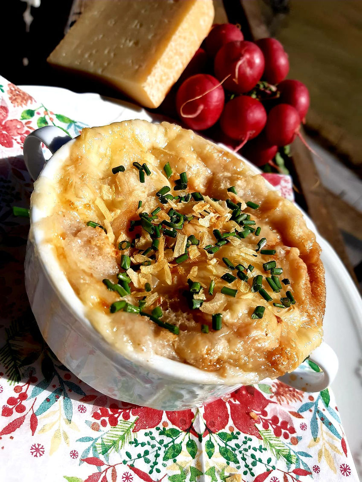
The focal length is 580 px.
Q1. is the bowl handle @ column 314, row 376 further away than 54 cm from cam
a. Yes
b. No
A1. b. No

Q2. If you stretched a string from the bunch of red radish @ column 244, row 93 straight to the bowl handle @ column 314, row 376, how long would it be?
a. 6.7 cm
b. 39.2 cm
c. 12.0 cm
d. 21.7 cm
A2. d. 21.7 cm

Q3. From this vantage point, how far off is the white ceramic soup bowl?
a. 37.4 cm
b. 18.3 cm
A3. b. 18.3 cm

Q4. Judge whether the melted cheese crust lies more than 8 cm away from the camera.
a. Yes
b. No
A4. a. Yes

